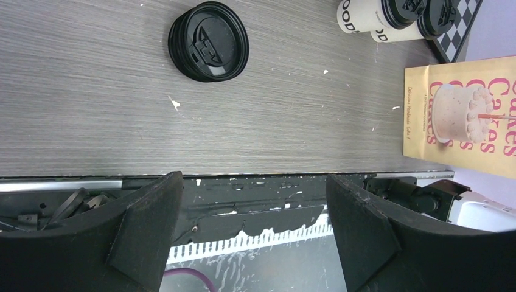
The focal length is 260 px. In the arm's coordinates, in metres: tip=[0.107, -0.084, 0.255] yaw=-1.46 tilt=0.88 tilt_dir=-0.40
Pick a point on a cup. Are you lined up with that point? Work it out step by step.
Cup: at (364, 15)
Going straight down, the gripper lands at: (164, 139)
Gap right in the picture: about 0.310 m
Gap up in the picture: about 0.195 m
Picture right, in the arm's axes = (cos(yaw), sin(yaw)) = (cos(-1.46), sin(-1.46)) = (0.111, -0.994)
Picture up, in the arm's axes = (-sin(yaw), cos(yaw)) = (0.994, 0.111)
Move = gap right * picture right + gap up * picture up = 0.310 * (0.111, -0.994) + 0.195 * (0.994, 0.111) = (0.228, -0.286) m
Goal = tip + move = (0.107, -0.084) + (0.228, -0.286) = (0.335, -0.370) m
Distance to move = sqrt(0.228^2 + (-0.286)^2) = 0.366 m
Lined up (within 0.02 m)? 0.366 >= 0.02, so no
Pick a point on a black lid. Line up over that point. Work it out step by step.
Black lid: at (209, 42)
Going straight down, the gripper lands at: (164, 139)
Gap right in the picture: about 0.047 m
Gap up in the picture: about 0.123 m
Picture right, in the arm's axes = (cos(yaw), sin(yaw)) = (cos(-1.46), sin(-1.46)) = (0.111, -0.994)
Picture up, in the arm's axes = (-sin(yaw), cos(yaw)) = (0.994, 0.111)
Move = gap right * picture right + gap up * picture up = 0.047 * (0.111, -0.994) + 0.123 * (0.994, 0.111) = (0.127, -0.033) m
Goal = tip + move = (0.107, -0.084) + (0.127, -0.033) = (0.234, -0.117) m
Distance to move = sqrt(0.127^2 + (-0.033)^2) = 0.131 m
Lined up before moving (within 0.02 m)? 0.131 >= 0.02, so no
